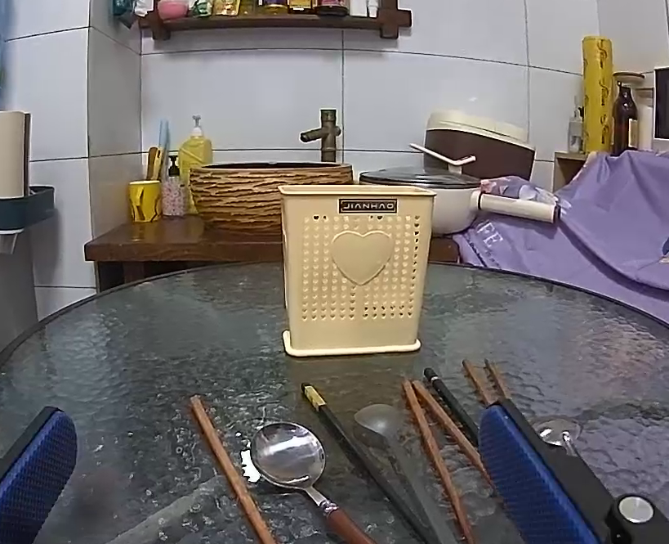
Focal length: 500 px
1. camera to pixel (149, 94) distance pls
Round it.
roughly 4 feet
2. Is pixel (100, 370) at a shallower depth than pixel (281, 273)? Reply YES or NO.
YES
3. camera distance: pixel (166, 51) less than pixel (82, 347)? Reply YES or NO.
NO
4. Pixel (371, 96) is how far from the camera? Round it.
roughly 5 feet
5. Distance of pixel (416, 6) from the lens? Round it.
roughly 4 feet
6. Length of the straight line joining pixel (100, 370) and pixel (149, 94)? Round it.
roughly 4 feet
